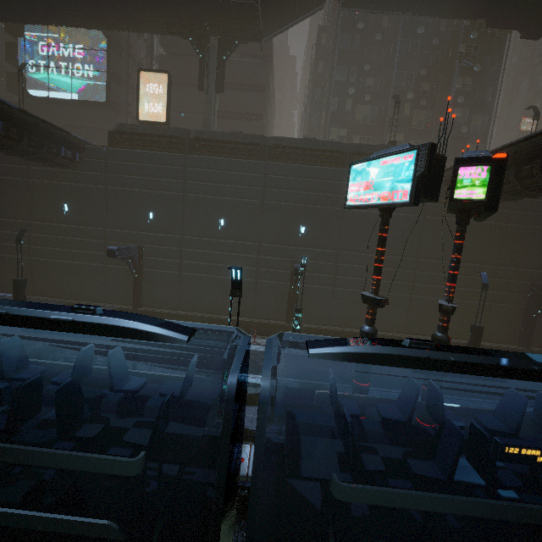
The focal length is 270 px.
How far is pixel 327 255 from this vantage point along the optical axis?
20.6 metres

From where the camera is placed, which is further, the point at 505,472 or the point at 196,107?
the point at 196,107

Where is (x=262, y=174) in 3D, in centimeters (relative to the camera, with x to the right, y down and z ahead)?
(-59, -710, 2003)

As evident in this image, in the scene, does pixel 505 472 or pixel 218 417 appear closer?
pixel 505 472

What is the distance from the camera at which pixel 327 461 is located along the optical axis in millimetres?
4520

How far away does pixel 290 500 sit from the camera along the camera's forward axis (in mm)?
5555

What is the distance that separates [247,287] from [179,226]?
7019 mm

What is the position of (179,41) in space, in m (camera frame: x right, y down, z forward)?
(-9.68, -24.45, 28.81)

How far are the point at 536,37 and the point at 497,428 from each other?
34.9 meters

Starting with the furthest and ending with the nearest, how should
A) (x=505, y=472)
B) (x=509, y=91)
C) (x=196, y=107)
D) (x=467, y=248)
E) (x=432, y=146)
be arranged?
(x=509, y=91) → (x=196, y=107) → (x=467, y=248) → (x=432, y=146) → (x=505, y=472)

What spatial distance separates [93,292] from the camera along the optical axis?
859 inches

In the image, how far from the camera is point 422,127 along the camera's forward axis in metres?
29.8

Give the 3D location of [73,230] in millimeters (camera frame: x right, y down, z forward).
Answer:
(-15312, -3115, 20984)

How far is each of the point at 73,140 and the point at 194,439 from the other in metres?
22.4

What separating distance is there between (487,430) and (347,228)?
54.8 ft

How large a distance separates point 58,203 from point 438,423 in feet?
86.8

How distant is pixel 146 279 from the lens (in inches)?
847

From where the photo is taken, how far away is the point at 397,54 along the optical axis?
1069 inches

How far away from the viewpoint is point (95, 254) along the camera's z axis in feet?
69.5

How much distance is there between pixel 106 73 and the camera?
29.2 meters

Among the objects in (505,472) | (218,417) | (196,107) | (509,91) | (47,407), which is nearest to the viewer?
(505,472)

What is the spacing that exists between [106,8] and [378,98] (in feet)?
85.5
